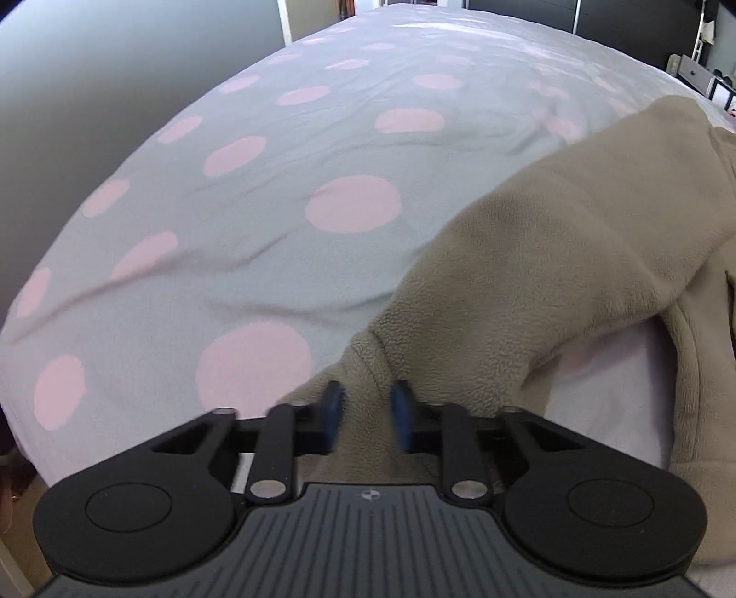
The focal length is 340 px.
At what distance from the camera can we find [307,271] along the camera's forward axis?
8.62 inches

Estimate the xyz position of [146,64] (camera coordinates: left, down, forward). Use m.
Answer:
(0.869, -0.937, 0.857)

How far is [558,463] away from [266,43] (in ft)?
6.554

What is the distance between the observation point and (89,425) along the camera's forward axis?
0.539 ft

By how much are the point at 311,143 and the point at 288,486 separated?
1.049ft

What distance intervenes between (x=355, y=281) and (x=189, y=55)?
5.012ft

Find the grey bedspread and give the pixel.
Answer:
(239, 203)

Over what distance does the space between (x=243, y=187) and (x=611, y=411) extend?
0.326 metres

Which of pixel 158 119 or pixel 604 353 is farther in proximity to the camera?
pixel 158 119

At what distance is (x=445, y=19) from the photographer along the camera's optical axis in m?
0.734

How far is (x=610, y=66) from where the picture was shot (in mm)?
589

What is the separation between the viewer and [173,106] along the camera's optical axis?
109.0cm

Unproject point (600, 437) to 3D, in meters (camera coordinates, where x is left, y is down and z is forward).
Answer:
(-0.128, 0.073, 0.150)

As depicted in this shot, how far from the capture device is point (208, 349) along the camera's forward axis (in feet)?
0.631

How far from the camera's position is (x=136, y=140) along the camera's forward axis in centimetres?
100.3

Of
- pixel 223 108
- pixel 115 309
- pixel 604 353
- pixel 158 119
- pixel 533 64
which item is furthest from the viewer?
pixel 158 119

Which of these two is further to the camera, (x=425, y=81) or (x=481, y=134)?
(x=425, y=81)

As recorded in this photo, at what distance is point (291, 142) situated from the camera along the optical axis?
31.4 centimetres
